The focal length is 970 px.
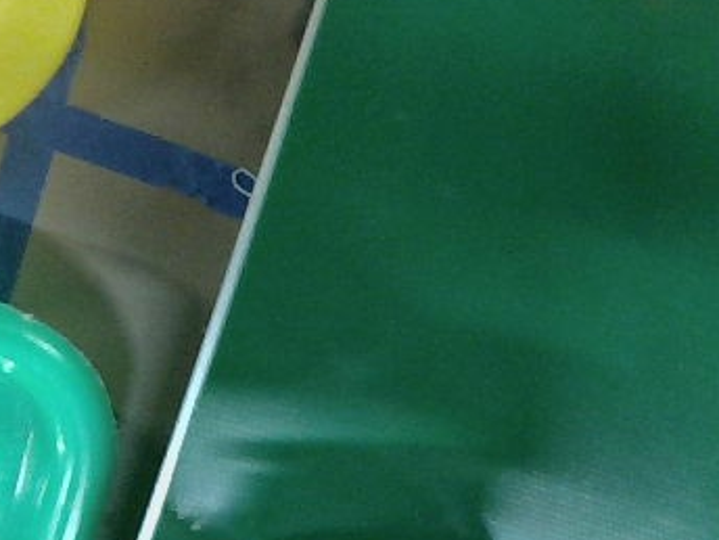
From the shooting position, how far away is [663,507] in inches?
6.04

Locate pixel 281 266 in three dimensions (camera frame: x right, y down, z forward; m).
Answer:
(-0.011, 0.000, 0.142)

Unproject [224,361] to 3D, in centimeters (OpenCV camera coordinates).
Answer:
(-2.0, 1.4, 14.3)

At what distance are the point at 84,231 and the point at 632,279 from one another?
11.6 centimetres

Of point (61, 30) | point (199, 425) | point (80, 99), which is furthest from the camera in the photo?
point (80, 99)

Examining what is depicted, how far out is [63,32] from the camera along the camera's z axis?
172 millimetres

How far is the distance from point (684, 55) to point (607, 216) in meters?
0.025

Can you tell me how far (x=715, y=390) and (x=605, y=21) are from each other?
5.8 centimetres

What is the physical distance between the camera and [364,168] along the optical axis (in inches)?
5.57

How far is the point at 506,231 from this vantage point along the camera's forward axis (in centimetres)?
14.5

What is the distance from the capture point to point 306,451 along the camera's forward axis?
14.7 centimetres

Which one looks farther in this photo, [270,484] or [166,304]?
[166,304]

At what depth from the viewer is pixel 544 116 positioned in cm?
14.3

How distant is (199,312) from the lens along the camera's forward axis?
0.212 metres

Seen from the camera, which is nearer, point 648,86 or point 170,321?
point 648,86

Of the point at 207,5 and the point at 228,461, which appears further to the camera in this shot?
the point at 207,5

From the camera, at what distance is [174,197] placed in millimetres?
208

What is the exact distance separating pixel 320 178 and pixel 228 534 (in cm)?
5.6

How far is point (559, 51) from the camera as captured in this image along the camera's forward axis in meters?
0.142

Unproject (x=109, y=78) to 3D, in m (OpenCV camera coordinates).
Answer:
(-0.052, -0.040, 0.203)

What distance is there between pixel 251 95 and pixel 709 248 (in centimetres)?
10.0

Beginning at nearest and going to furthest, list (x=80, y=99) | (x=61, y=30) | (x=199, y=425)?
(x=199, y=425) → (x=61, y=30) → (x=80, y=99)
